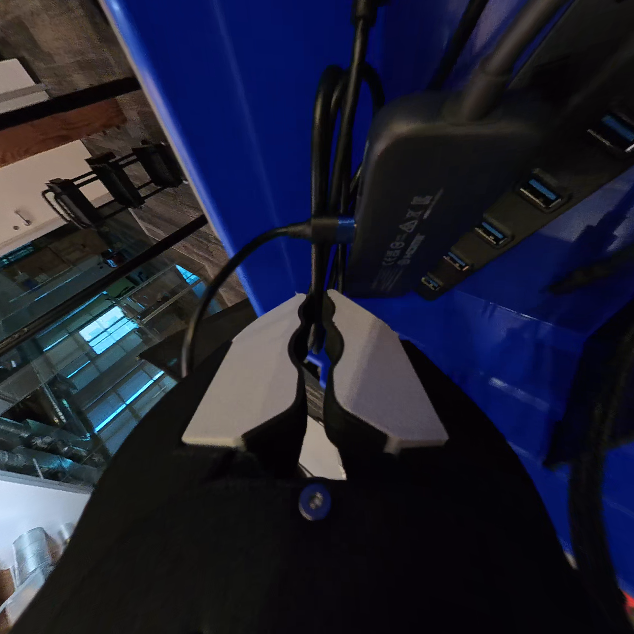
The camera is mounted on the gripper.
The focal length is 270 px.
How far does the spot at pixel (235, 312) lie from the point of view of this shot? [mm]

735mm

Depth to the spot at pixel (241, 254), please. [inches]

4.1in

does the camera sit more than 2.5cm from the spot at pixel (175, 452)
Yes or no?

yes

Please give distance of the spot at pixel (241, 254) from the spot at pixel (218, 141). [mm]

37mm

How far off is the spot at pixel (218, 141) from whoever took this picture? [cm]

8.6cm

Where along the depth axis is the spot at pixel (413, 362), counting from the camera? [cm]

8.4cm

